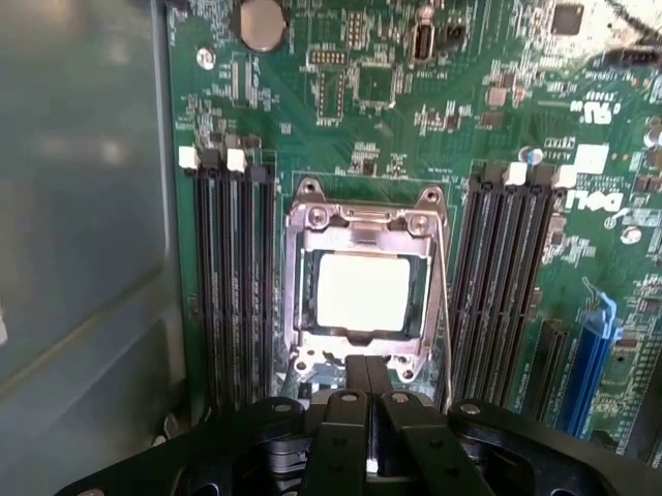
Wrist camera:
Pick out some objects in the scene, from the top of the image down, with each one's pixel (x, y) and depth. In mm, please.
1. green motherboard: [536, 123]; 172 mm
2. black RAM slot: [267, 199]; 185 mm
3. silver CPU socket: [367, 279]; 190 mm
4. blue expansion slot: [600, 330]; 185 mm
5. gray metal panel: [91, 357]; 140 mm
6. black RAM slot: [544, 368]; 196 mm

